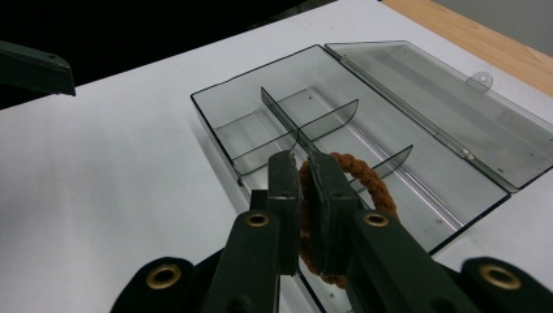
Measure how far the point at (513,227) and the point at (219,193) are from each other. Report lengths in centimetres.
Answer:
About 20.2 centimetres.
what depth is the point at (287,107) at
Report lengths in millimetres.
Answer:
The depth is 265 millimetres.
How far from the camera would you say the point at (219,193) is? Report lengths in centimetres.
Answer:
Its depth is about 21.6 centimetres.
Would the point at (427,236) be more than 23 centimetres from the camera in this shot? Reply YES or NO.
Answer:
NO.
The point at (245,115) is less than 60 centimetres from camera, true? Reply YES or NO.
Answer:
YES.
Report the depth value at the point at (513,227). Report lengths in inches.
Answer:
Its depth is about 7.3 inches.
